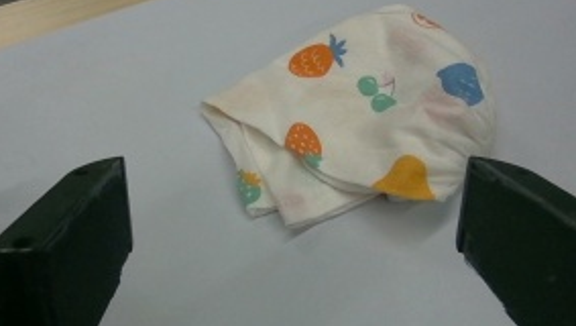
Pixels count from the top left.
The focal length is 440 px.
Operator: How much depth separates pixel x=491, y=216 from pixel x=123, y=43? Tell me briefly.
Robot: 243 mm, approximately.
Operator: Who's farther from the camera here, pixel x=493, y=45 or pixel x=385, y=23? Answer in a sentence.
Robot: Pixel x=493, y=45 is deeper.
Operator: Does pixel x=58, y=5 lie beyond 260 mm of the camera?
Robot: Yep
